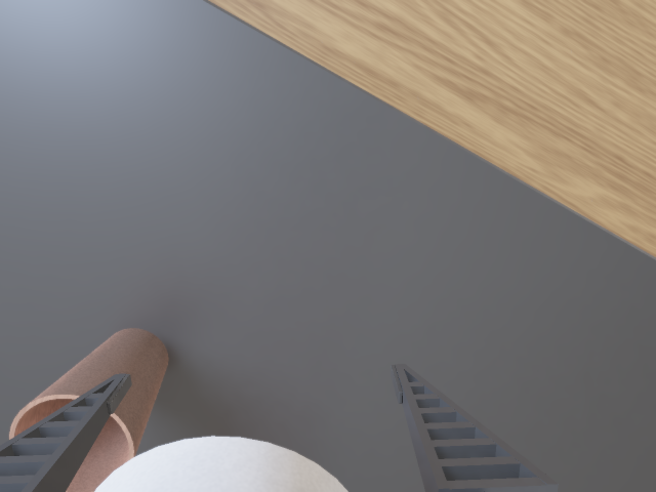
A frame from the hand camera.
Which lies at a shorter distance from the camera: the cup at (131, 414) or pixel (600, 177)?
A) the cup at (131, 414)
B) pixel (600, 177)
A
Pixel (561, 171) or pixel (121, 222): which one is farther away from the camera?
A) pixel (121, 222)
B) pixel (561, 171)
B
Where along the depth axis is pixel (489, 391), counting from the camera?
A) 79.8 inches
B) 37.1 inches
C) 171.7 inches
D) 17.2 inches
D
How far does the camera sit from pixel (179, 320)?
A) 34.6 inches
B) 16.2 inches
B
